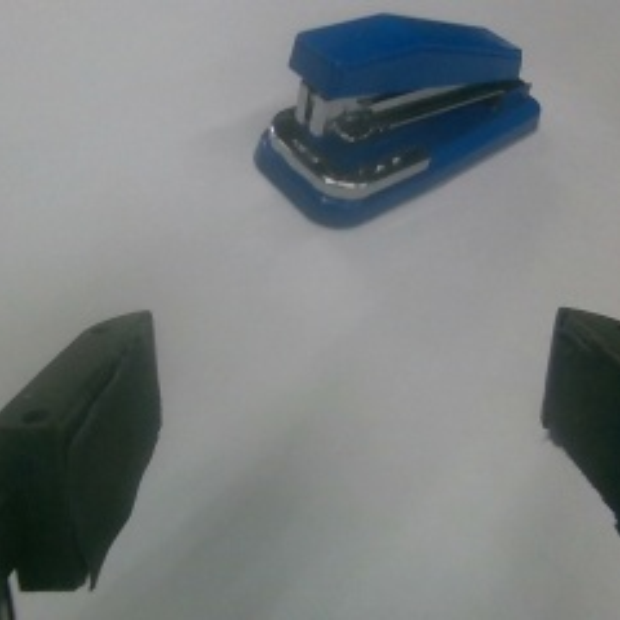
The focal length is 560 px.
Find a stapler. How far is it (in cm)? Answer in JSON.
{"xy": [417, 102], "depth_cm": 21.9}
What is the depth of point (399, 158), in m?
0.212
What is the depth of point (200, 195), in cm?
21.3
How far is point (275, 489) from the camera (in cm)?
14.7
